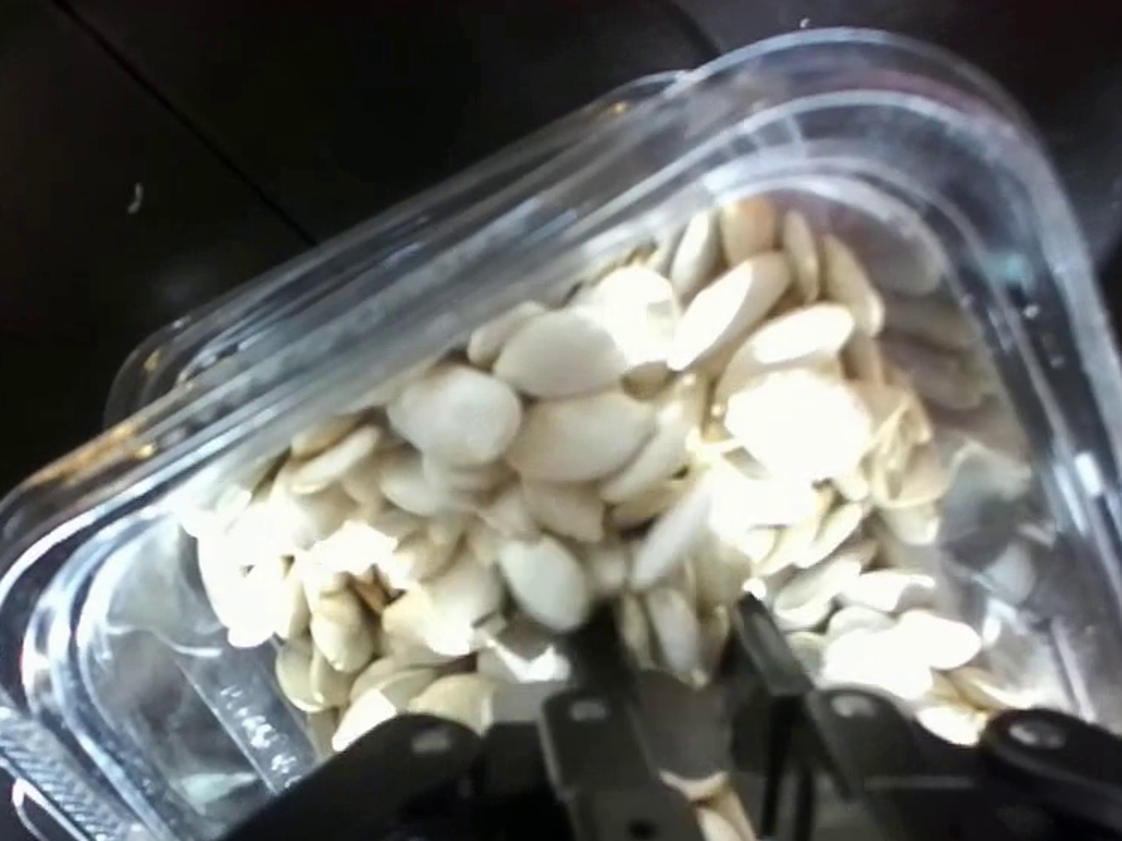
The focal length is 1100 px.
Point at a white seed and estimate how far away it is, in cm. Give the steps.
Location: (586, 433)
Edges: (508, 451), (653, 427)
Size in the image = sqrt((653 - 508)**2 + (451 - 427)**2) = 147 px
Real size ~ 1.9 cm
Distance from the camera = focal length * real size / size in the image = 1100 * 1.9 / 147 = 14.2 cm
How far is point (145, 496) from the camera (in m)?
0.129
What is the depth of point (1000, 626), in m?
0.158
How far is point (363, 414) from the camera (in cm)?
13.8
